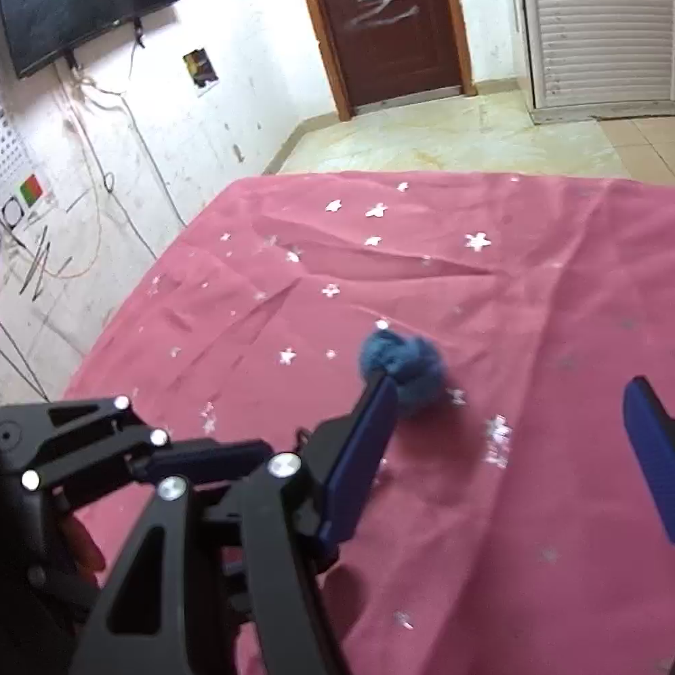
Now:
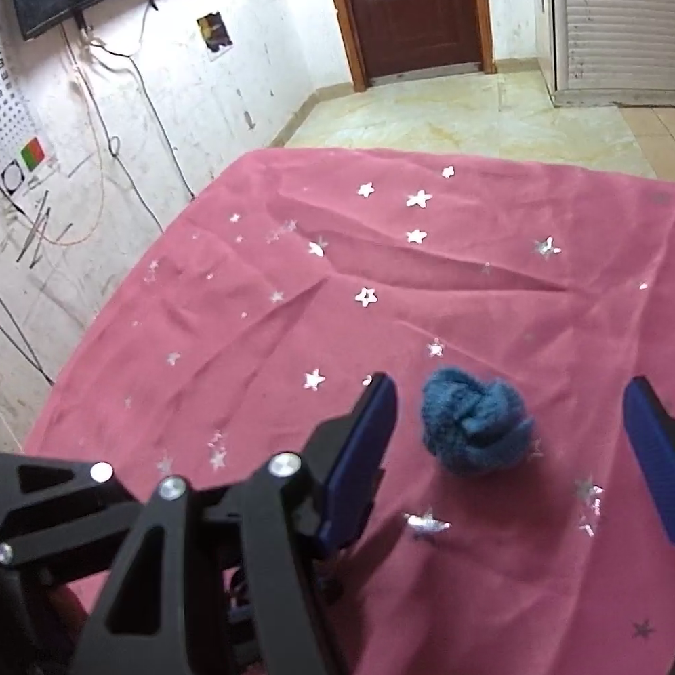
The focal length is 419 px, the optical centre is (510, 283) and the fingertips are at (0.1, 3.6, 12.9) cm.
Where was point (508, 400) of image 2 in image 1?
[421, 348]
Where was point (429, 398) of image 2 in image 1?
[363, 349]
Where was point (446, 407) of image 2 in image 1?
[374, 355]
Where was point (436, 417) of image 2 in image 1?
[367, 363]
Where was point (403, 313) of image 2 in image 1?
[360, 300]
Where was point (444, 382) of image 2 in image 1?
[376, 339]
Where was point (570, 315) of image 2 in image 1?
[493, 292]
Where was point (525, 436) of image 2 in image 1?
[437, 379]
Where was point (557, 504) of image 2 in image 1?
[470, 440]
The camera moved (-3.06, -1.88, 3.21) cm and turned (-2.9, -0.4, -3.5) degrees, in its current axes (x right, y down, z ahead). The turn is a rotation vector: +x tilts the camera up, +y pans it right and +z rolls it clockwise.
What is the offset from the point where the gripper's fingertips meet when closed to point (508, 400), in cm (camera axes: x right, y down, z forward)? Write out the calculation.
Same point in image 1: (421, 348)
Lens distortion: small
Without the rotation = (421, 348) rotated by (2.9, 0.4, 3.5) degrees = (421, 321)
Shift in x = 421 - 508 = -87 px
Pixels from centre = 421 - 510 = -89 px
Depth = (focal length * move right - pixels from centre * move ahead) / shift = (419 * (-3.06) - (-89) * 3.21) / (-87) = (-1282.14 - (-285.69)) / (-87) = -996.45 / (-87) = 11.5 cm
Right of the camera = (x - centre x) * depth / focal length = (508 - 510) * 11.5 / 419 = -0.1 cm
Down from the camera = (y - centre y) * depth / focal length = (400 - 283) * 11.5 / 419 = 3.2 cm
Offset = (right, down, depth) - fingertips = (-0.1, 3.2, 11.5) - (0.1, 3.6, 12.9) = (-0.2, -0.4, -1.4) cm
Would the fingertips close on that exact spot? yes
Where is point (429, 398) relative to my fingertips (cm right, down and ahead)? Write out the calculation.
Same point in image 1: (363, 349)
Lens distortion: small
Without the rotation = (363, 349) rotated by (2.9, 0.4, 3.5) degrees = (364, 318)
Shift in y = 318 - 398 = -80 px
Pixels from centre = 318 - 283 = 35 px
Depth = (focal length * move down - pixels from centre * move ahead) / shift = (419 * (-1.88) - 35 * 3.21) / (-80) = (-787.72 - 112.35) / (-80) = -900.07 / (-80) = 11.3 cm
Right of the camera: about -2.3 cm
Down from the camera: about 3.2 cm
Offset = (right, down, depth) - fingertips = (-2.3, 3.2, 11.3) - (0.1, 3.6, 12.9) = (-2.4, -0.4, -1.6) cm
Would the fingertips close on that exact spot? maybe
